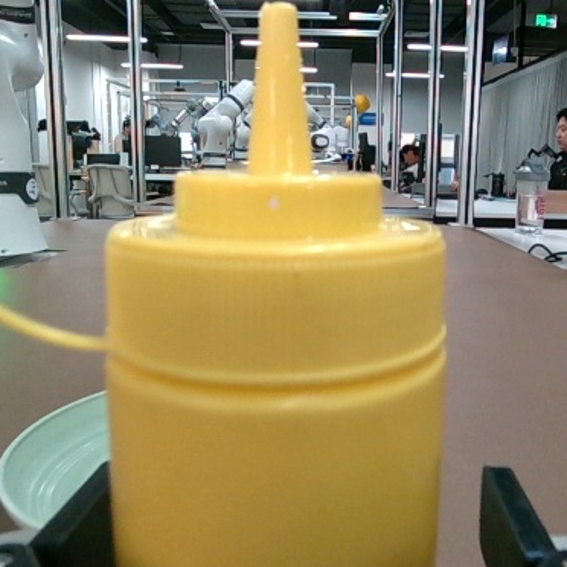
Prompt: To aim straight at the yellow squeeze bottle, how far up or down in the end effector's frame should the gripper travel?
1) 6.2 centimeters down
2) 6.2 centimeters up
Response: 2

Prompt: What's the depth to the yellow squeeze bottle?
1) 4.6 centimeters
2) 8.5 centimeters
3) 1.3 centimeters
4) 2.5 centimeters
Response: 2

